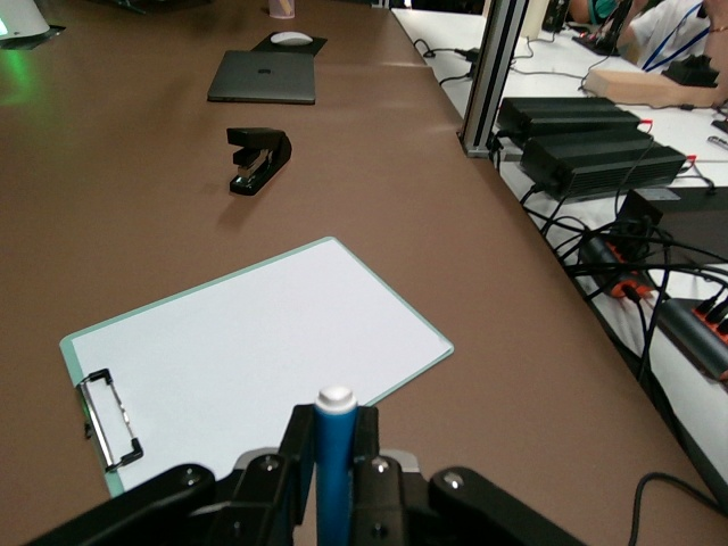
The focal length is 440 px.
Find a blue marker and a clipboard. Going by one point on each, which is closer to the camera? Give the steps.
Blue marker: at (334, 406), depth ≈ 15.3 cm
Clipboard: at (211, 364), depth ≈ 39.9 cm
Compare the depths: 15.3 < 39.9
Answer: blue marker
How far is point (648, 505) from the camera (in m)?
0.340
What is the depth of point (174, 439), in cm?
34.4
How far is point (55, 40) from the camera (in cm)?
106.5
